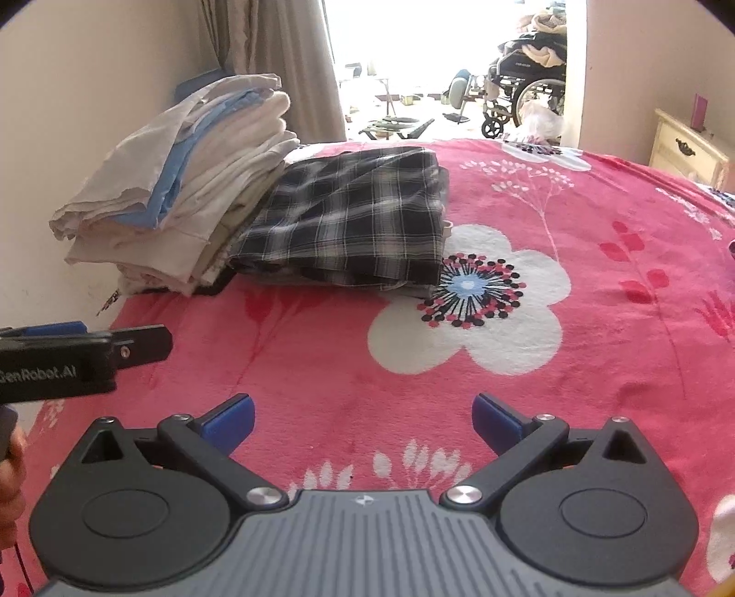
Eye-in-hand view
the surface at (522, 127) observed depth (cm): 160.4
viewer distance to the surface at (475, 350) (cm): 30.8
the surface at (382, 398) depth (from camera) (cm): 28.7
